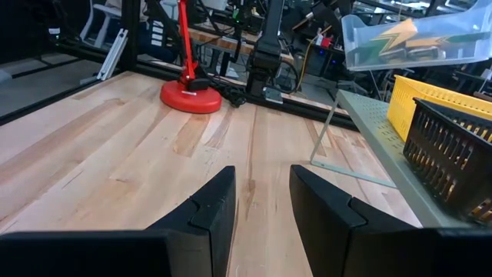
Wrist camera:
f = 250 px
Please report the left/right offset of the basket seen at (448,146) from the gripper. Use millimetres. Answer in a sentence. Laterally, the basket seen at (448,146) lies away from the gripper tips by 129 millimetres to the right.
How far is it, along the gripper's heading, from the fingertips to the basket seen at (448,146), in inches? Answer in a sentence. Along the gripper's pointing direction, the basket seen at (448,146) lies ahead of the fingertips by 2.4 inches.
